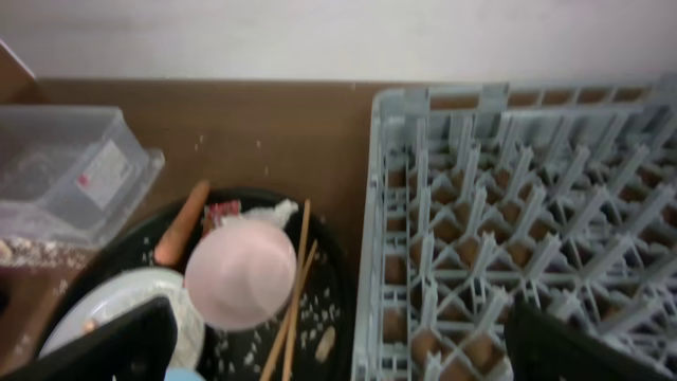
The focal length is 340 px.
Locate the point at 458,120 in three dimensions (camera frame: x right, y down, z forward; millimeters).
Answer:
(170, -96, 474)

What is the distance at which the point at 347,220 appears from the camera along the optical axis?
46.1 centimetres

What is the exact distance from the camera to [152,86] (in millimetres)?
772

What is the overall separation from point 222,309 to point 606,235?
429mm

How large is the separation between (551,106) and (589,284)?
235mm

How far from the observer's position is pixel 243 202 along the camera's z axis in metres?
0.495

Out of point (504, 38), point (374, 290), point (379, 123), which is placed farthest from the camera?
point (504, 38)

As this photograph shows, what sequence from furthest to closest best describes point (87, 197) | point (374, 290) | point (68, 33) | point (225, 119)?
point (68, 33) → point (225, 119) → point (87, 197) → point (374, 290)

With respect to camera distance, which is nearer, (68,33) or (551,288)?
(551,288)

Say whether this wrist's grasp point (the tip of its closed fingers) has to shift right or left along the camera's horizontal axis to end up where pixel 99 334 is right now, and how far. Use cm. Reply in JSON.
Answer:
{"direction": "left", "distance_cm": 4.7}

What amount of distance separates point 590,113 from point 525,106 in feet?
0.255

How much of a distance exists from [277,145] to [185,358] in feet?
1.110

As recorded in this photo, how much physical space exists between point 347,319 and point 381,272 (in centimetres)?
6.0

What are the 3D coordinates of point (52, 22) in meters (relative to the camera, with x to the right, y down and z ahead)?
(-0.610, -0.359, 0.734)

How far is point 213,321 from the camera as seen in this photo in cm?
34.8

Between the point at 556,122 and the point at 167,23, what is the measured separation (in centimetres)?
69.8

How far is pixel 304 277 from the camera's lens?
1.334ft

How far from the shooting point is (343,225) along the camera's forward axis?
17.97 inches

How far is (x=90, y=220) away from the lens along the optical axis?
0.484 metres

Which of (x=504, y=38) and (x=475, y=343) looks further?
(x=504, y=38)

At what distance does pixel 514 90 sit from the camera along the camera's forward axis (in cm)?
43.9

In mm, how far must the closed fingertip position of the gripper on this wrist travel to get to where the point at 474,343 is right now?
293

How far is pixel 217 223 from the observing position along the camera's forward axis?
46.9 centimetres

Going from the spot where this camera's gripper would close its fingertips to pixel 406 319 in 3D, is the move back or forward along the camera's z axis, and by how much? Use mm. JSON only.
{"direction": "forward", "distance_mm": 261}

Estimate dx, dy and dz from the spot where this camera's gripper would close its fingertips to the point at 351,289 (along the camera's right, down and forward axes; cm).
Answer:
(1.8, 7.6, 28.6)

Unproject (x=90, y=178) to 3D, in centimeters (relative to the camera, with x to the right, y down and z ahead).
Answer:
(-33.8, -1.5, 47.0)

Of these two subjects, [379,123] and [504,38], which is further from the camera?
[504,38]
